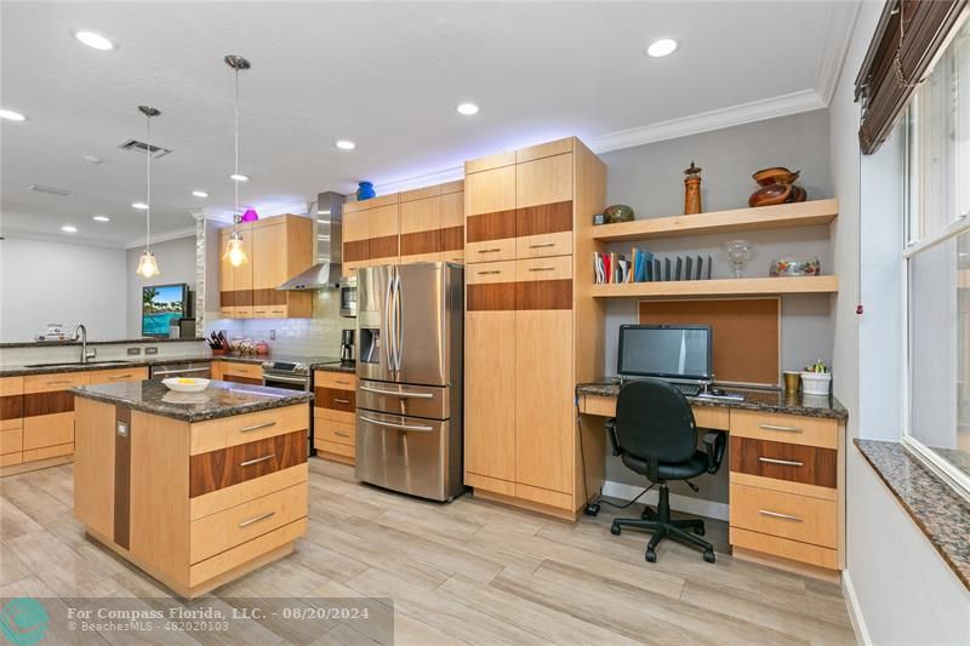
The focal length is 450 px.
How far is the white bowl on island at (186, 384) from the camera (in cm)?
262.7
